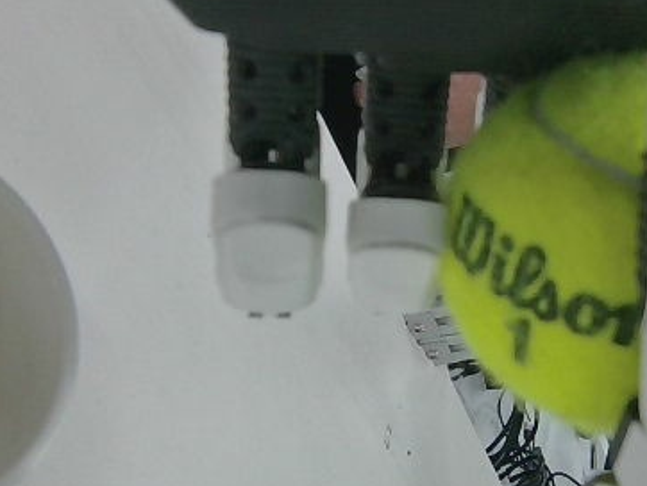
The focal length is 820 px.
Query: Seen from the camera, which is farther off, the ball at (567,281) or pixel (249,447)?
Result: Pixel (249,447).
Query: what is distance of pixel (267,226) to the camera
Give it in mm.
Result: 125 mm.
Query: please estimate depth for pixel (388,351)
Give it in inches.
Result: 24.9 in.
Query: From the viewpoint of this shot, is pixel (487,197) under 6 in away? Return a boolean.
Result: True
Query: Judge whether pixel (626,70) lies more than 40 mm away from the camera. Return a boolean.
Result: True
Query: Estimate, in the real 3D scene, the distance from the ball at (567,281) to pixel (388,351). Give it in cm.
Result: 54.7 cm.
